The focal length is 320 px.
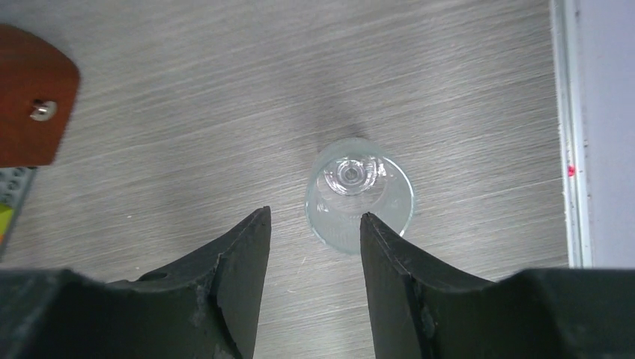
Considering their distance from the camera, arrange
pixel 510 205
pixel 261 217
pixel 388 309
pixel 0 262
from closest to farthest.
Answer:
pixel 388 309
pixel 261 217
pixel 510 205
pixel 0 262

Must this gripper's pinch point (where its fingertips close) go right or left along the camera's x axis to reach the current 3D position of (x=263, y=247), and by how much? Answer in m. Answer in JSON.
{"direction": "left", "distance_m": 0.020}

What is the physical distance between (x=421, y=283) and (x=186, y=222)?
30.8 cm

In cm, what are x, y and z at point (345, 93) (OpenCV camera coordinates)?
(2.4, -8.0, 29.7)

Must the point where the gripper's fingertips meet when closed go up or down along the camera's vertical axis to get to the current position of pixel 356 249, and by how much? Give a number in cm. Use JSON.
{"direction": "down", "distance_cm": 2.8}

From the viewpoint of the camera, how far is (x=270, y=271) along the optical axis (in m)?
0.340

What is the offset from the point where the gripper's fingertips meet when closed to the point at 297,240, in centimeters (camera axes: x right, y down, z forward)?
(-1.9, 4.4, 18.2)

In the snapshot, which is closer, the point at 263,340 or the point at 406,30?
the point at 406,30

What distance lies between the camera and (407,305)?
0.223ft

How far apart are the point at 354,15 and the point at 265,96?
0.350 feet

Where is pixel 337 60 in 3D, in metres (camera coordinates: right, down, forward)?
(0.016, -0.109, 0.291)

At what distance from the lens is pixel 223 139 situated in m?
0.311

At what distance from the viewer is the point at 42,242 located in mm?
342

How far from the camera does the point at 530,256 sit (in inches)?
12.84

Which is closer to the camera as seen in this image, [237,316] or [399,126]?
[237,316]

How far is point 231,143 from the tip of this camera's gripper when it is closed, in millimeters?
188

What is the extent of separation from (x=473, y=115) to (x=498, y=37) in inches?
2.74

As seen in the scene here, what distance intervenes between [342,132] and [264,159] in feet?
0.260

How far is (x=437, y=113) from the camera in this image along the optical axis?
0.978 feet

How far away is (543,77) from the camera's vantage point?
0.943 ft

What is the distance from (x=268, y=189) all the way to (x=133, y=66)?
0.556ft

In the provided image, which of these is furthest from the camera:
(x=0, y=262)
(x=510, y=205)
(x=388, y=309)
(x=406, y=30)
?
(x=0, y=262)

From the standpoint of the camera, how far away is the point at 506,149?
30.3 cm

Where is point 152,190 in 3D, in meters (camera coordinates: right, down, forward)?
(-0.168, 0.010, 0.325)

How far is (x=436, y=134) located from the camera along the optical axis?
30.2cm

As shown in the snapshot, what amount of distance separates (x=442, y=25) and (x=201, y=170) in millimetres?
259

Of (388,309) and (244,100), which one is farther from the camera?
(244,100)
